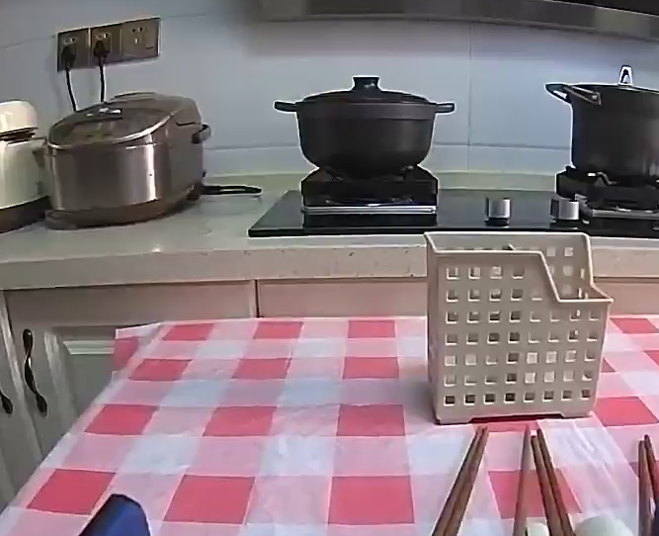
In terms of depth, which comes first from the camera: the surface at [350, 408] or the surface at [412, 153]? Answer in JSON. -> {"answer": "surface at [350, 408]"}
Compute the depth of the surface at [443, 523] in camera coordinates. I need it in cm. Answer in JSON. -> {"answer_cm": 35.7}
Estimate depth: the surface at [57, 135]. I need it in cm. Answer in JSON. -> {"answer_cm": 96.4}
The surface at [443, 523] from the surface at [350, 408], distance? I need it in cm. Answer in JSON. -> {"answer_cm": 18.4}
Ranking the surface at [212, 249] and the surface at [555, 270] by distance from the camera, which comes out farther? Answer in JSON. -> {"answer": "surface at [212, 249]"}
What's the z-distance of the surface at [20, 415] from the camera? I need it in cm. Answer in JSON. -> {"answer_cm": 84.8}
